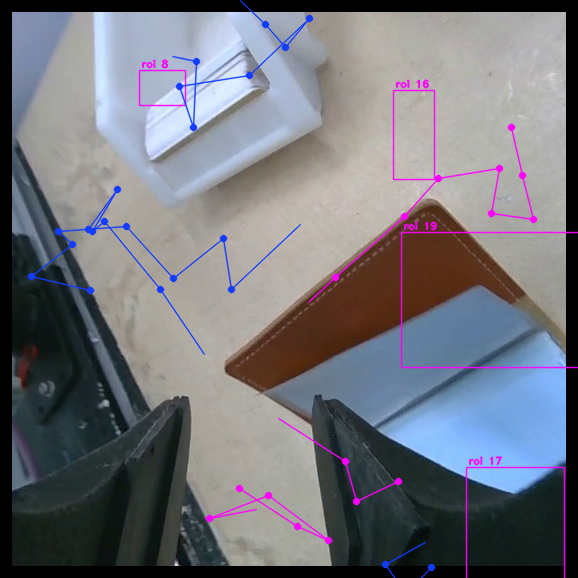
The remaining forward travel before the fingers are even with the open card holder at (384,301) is 1.5 inches.
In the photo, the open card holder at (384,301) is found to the right of the gripper.
